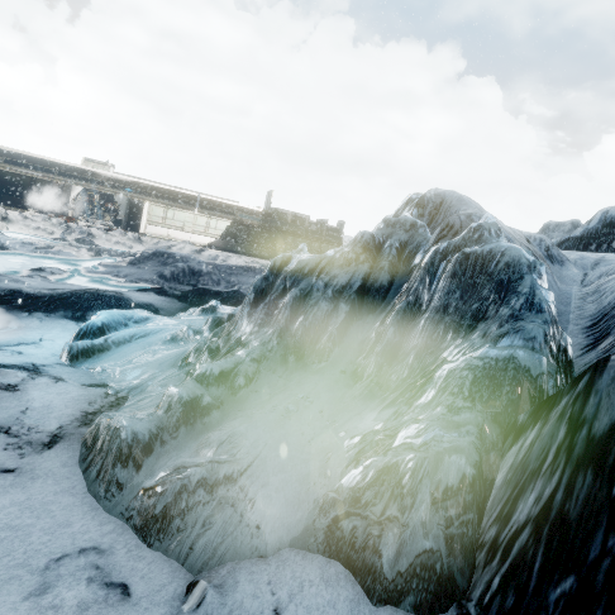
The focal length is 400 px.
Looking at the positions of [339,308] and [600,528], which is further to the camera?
[339,308]

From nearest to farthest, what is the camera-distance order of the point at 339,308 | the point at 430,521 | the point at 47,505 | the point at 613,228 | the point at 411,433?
the point at 430,521 → the point at 411,433 → the point at 47,505 → the point at 339,308 → the point at 613,228

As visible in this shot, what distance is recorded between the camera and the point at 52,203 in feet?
110

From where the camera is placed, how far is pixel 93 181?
39579mm

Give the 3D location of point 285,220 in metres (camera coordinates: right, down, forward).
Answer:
(-2.10, -8.70, 40.24)

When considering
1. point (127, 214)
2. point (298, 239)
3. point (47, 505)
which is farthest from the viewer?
point (298, 239)

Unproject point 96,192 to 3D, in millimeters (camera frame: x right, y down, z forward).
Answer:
(-20467, -11300, 40762)

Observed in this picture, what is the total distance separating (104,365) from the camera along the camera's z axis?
28.1ft

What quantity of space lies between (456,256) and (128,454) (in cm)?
462

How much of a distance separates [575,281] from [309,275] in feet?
19.0

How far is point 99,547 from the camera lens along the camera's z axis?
4.37 m

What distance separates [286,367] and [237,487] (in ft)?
5.87

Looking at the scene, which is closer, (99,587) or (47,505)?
(99,587)

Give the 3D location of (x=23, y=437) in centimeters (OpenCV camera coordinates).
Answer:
(-376, 171, 578)

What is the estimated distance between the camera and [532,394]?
3623mm

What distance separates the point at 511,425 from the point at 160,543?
12.2ft

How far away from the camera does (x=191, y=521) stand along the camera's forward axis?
14.6 feet

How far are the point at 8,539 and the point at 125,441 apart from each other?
50.5 inches

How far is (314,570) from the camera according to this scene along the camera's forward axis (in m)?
3.71

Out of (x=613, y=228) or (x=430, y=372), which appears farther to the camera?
(x=613, y=228)

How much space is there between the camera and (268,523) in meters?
4.15

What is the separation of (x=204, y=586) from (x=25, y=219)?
32522 mm

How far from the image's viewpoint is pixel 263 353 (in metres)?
5.99
